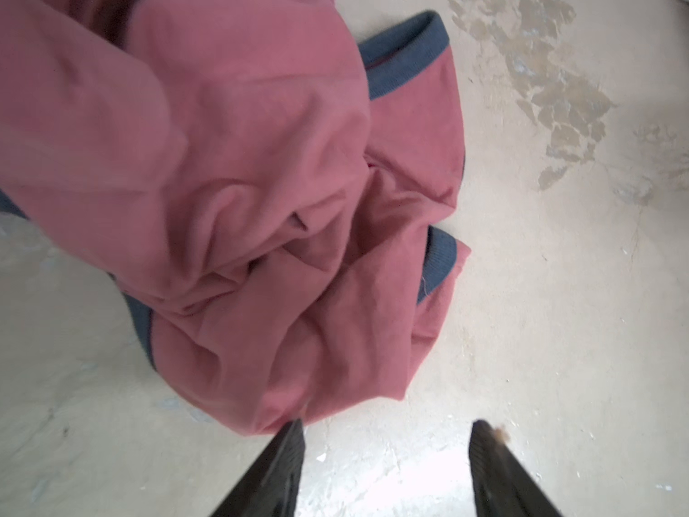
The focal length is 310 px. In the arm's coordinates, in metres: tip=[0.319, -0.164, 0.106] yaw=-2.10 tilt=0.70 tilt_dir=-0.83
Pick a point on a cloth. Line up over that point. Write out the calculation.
Cloth: at (198, 158)
Going straight down, the gripper lands at: (354, 398)
Gap right in the image ≈ -0.066 m
Gap up in the image ≈ 0.091 m
Image right, in the arm's axes = (cos(yaw), sin(yaw)) = (cos(-2.10), sin(-2.10)) = (-0.505, -0.863)
Image up, in the arm's axes = (-sin(yaw), cos(yaw)) = (0.863, -0.505)
Move = gap right * image right + gap up * image up = -0.066 * (-0.505, -0.863) + 0.091 * (0.863, -0.505) = (0.112, 0.011) m
New position = tip + move = (0.319, -0.164) + (0.112, 0.011) = (0.431, -0.153) m
Distance to move = sqrt(0.112^2 + 0.011^2) = 0.113 m
Lined up before moving (within 0.02 m)? 0.113 >= 0.02, so no
